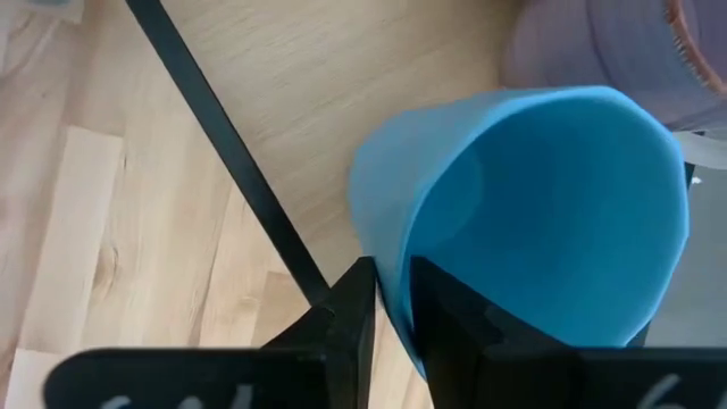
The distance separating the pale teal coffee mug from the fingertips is 0.065 meters.
